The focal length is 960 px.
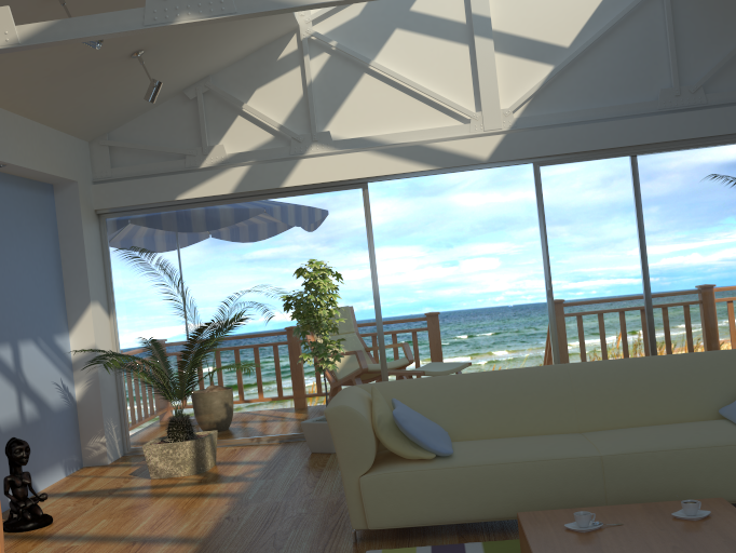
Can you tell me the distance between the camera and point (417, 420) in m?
4.56

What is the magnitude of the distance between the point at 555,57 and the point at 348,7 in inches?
64.8

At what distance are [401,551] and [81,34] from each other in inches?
99.7

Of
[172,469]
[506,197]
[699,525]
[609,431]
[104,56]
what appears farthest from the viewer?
[506,197]

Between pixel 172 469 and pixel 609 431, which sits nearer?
pixel 609 431

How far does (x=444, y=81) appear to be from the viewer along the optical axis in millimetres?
7499

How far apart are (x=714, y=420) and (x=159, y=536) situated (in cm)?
284

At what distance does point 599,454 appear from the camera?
4.33 metres

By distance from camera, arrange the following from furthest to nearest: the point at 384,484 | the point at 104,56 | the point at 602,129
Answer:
the point at 602,129
the point at 104,56
the point at 384,484

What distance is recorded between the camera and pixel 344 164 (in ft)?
24.4

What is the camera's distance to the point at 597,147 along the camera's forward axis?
7334 mm

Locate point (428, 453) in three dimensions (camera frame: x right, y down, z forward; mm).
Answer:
(279, 813, 4425)

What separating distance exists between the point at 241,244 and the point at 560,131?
2616 millimetres

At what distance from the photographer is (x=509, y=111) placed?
7.41m

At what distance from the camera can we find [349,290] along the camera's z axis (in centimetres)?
757

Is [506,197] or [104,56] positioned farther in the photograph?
[506,197]

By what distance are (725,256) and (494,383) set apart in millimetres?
3130

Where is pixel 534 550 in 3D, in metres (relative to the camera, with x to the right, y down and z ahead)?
(0.58, 0.95, 3.37)

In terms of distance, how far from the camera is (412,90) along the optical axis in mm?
7514

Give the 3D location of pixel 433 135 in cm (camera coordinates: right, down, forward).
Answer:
(50, -109, 746)

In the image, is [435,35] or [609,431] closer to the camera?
[609,431]

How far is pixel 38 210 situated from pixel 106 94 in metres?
1.00

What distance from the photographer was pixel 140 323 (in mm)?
7670
